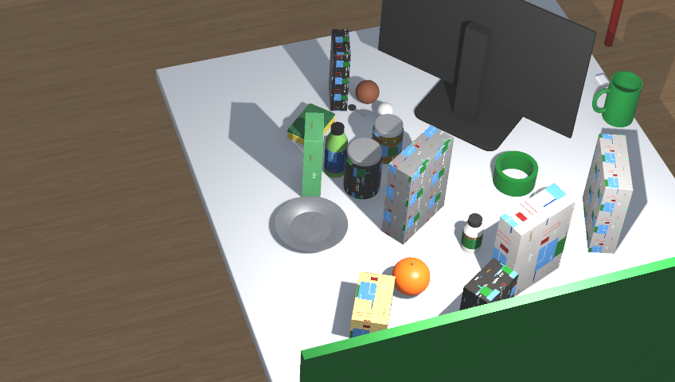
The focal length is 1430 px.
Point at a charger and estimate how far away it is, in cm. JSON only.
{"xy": [602, 82], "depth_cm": 341.8}
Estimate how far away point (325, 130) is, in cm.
327.9
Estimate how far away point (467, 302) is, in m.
2.811
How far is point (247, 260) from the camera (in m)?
3.027
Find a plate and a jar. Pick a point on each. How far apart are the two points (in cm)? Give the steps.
Plate: pixel (311, 224), depth ≈ 309.8 cm
Jar: pixel (363, 169), depth ≈ 308.0 cm
Gap across the image ≈ 16.3 cm
Depth gap = 309.8 - 308.0 = 1.8 cm
Total distance = √(gap across the image² + depth gap²) = √(16.3² + 1.8²) = 16.4 cm
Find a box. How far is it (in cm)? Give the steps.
Pixel: (607, 193)
Opposite edges: (593, 252), (622, 135)
Size in the image = √((622 - 593)² + (252 - 135)²) = 121 px
True size ≈ 25.9 cm
Depth = focal length × true size / size in the image = 1430 × 25.9 / 121 = 306.1 cm
